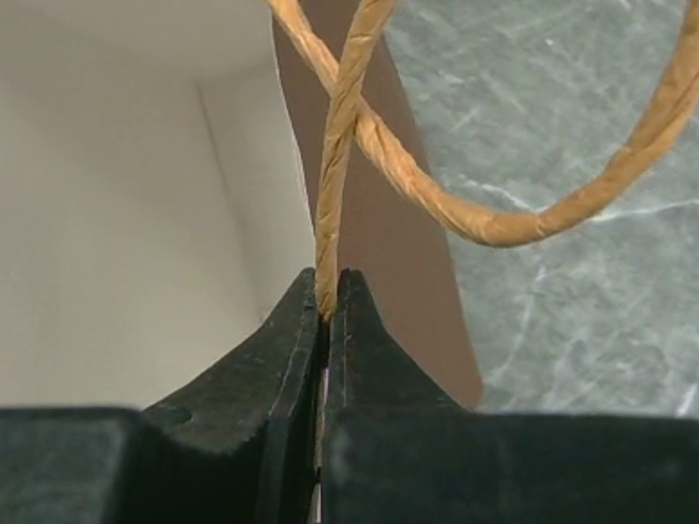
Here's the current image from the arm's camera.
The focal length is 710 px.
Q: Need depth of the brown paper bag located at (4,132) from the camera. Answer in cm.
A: The estimated depth of the brown paper bag located at (4,132) from the camera is 36.4 cm.
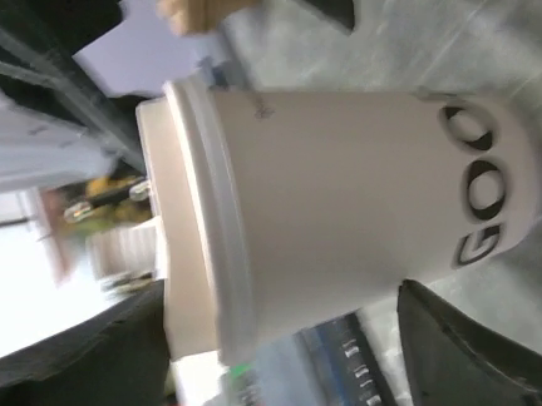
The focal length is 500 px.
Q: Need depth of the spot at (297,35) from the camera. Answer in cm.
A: The estimated depth of the spot at (297,35) from the camera is 35.6 cm.
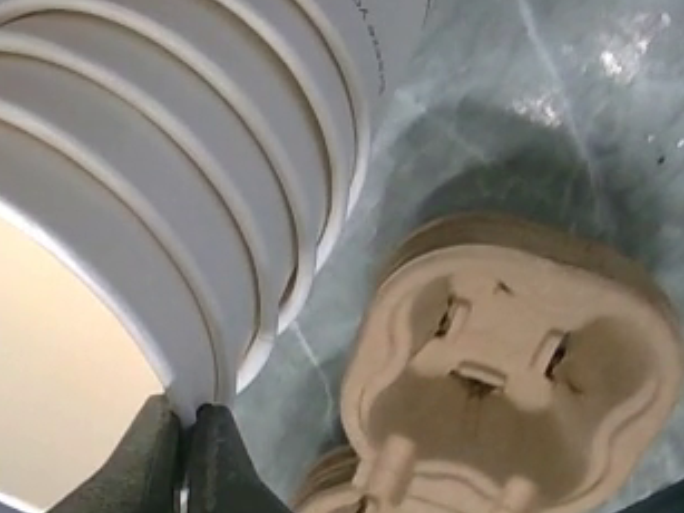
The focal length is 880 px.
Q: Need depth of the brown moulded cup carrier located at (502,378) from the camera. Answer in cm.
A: The estimated depth of the brown moulded cup carrier located at (502,378) from the camera is 35.0 cm.
